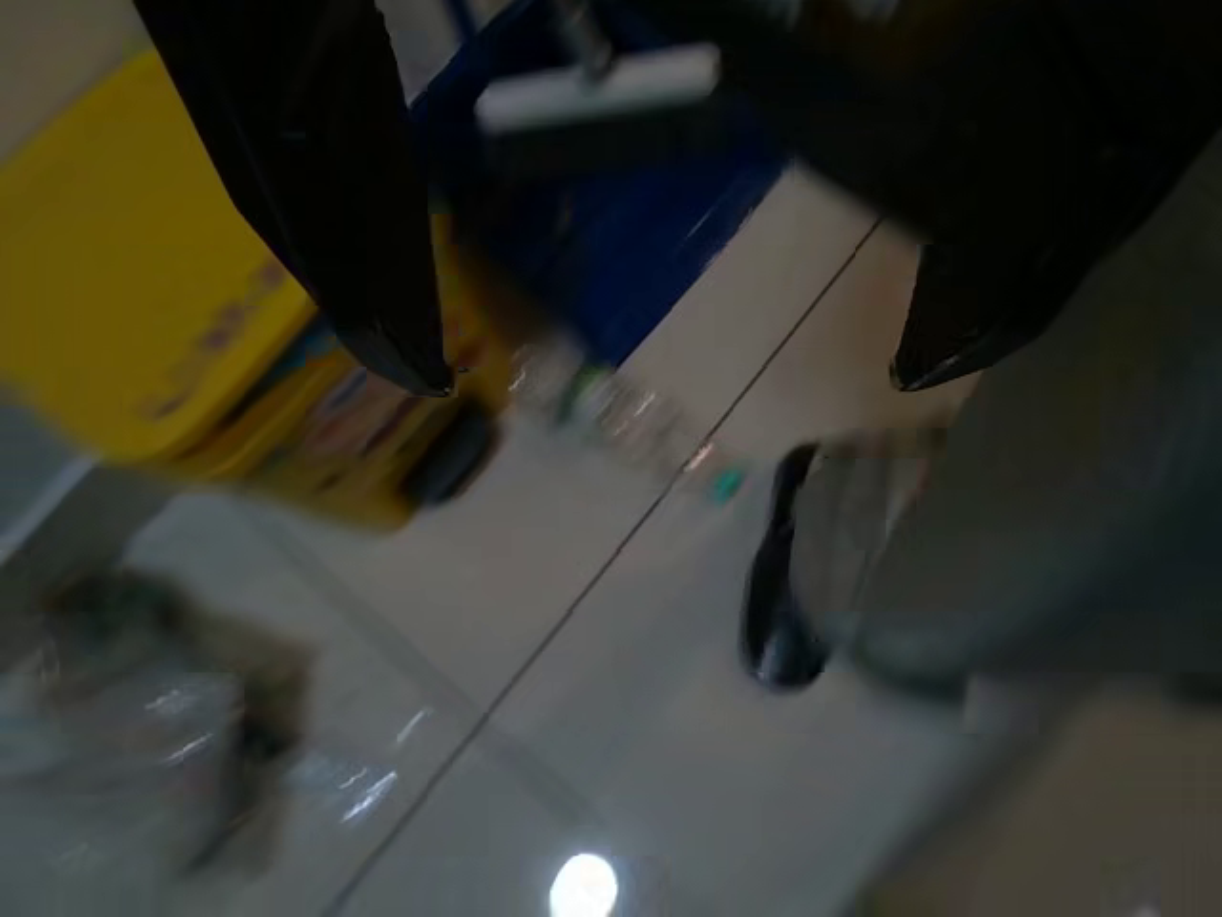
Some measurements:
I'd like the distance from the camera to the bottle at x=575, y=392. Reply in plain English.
Relative to the camera, the bottle at x=575, y=392 sits at a depth of 62.6 centimeters.
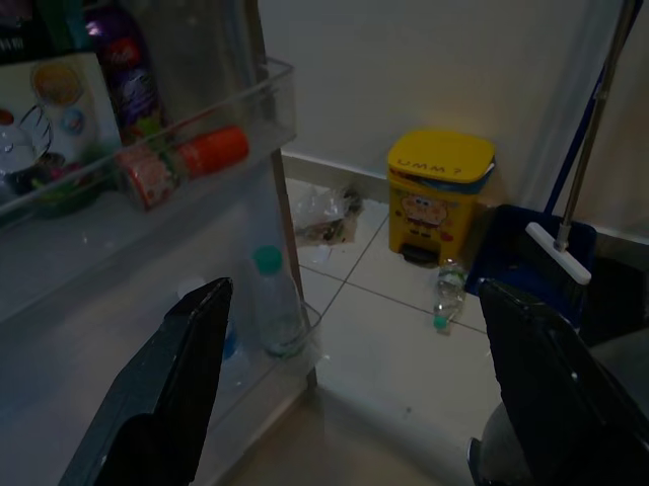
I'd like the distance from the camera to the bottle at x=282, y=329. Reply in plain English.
Relative to the camera, the bottle at x=282, y=329 sits at a depth of 48.3 centimeters.
